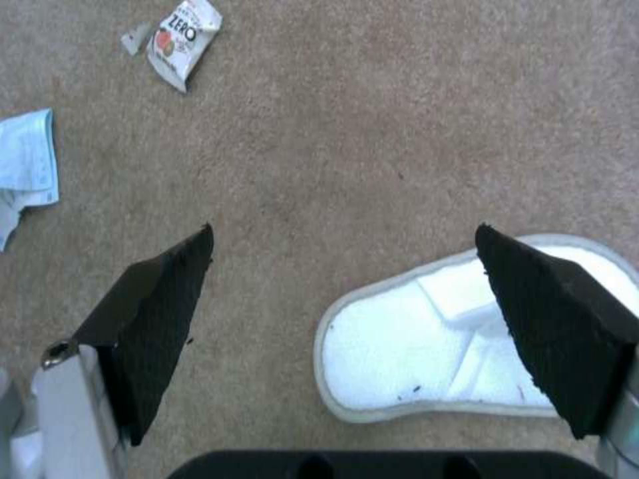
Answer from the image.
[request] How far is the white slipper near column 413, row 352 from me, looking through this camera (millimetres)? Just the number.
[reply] 264
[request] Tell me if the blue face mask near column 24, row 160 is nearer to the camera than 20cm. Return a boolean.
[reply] false
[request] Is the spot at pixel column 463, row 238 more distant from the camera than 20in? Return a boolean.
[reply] false
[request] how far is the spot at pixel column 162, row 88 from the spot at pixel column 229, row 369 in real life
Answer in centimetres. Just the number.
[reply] 23.4
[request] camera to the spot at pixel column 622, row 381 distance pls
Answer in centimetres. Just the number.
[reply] 7.0
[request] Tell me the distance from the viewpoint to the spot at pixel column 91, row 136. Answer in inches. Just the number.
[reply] 13.8
